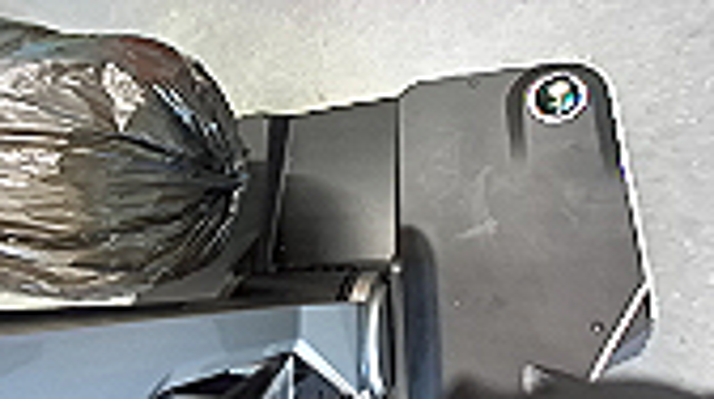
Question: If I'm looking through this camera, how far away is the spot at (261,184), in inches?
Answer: About 20.9 in from the camera.

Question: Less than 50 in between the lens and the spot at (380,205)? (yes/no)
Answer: yes

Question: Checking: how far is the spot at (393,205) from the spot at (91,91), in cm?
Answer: I'd say 31.9 cm.

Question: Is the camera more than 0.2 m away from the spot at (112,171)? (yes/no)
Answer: yes

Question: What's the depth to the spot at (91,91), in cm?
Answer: Roughly 28.2 cm.

